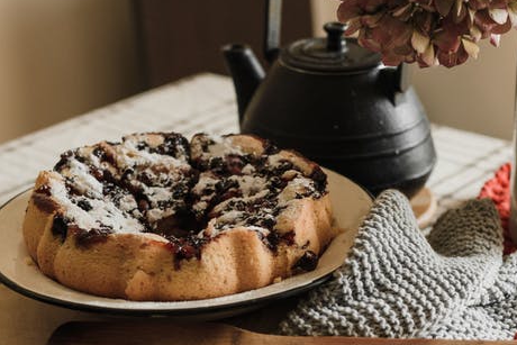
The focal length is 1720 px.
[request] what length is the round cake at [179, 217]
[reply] approximately 17.9 cm
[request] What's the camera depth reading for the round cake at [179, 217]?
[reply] approximately 102.8 cm
